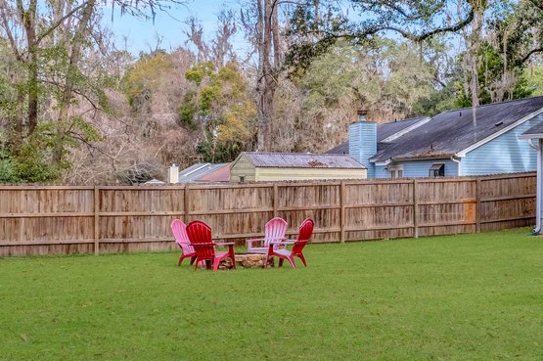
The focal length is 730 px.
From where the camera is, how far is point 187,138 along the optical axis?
4613 cm

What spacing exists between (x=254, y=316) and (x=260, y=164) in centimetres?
1661

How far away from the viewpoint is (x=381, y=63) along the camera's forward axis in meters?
47.0

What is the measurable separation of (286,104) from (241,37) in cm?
496

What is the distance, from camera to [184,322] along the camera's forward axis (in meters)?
7.17

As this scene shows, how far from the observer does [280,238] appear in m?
12.3

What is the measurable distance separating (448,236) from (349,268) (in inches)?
269

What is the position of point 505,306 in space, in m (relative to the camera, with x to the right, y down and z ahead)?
(2.46, 1.33, 7.38)

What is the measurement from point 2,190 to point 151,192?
108 inches

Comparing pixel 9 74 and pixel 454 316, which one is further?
pixel 9 74

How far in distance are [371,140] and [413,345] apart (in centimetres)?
2370

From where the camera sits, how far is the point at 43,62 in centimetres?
2102

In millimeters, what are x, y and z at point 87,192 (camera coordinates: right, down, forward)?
(-3623, 238, 15192)

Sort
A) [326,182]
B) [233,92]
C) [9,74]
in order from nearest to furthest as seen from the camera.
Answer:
[326,182] < [9,74] < [233,92]

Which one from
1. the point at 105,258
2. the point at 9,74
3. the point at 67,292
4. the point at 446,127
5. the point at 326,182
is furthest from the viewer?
the point at 446,127

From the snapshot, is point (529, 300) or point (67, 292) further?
point (67, 292)

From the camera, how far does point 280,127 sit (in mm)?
42873

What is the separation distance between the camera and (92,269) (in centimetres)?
1218

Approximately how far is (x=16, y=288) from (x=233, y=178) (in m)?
16.3

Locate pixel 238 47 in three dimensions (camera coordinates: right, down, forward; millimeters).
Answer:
(-1782, -7644, 42399)

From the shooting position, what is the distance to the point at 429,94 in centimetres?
4357

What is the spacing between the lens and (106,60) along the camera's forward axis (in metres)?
24.0

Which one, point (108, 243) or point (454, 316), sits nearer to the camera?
point (454, 316)
